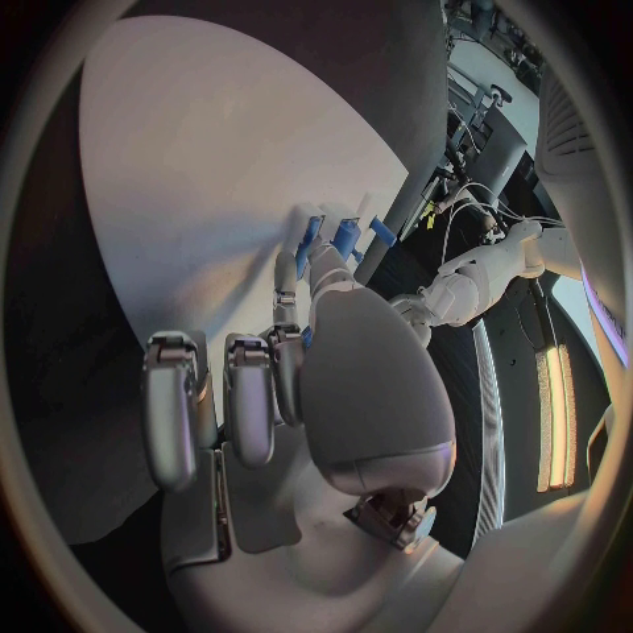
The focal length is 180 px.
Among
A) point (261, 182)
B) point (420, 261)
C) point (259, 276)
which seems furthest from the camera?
point (420, 261)

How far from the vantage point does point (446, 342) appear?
1741 mm

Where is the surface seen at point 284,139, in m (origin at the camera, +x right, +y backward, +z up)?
(-0.014, -0.072, 0.071)

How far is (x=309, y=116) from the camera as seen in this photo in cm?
7.2

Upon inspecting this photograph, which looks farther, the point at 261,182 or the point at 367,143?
the point at 367,143

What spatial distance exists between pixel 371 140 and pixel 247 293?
0.150 m

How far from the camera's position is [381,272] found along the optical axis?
174.8 cm

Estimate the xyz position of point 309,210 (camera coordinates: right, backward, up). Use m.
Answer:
(-0.002, -0.114, 0.059)

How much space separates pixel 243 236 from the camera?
0.094m

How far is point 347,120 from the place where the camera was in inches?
3.54

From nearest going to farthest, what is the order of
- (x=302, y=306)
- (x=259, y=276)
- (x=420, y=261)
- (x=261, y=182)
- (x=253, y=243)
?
(x=261, y=182) → (x=253, y=243) → (x=259, y=276) → (x=302, y=306) → (x=420, y=261)

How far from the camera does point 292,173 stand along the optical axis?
0.090m

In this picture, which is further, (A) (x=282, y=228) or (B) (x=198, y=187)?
(A) (x=282, y=228)

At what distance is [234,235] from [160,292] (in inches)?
1.79

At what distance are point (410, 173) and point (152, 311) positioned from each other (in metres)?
0.412

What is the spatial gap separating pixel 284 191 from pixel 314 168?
0.085 feet

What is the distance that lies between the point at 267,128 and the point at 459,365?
2448 millimetres

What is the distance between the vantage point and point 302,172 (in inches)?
3.77

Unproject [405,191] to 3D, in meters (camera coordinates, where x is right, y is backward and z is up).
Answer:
(0.208, -0.327, 0.222)

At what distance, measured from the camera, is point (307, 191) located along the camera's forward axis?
111 millimetres

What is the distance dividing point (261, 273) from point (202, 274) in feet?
0.163

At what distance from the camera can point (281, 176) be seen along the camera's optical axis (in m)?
0.086

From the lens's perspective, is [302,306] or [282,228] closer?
[282,228]
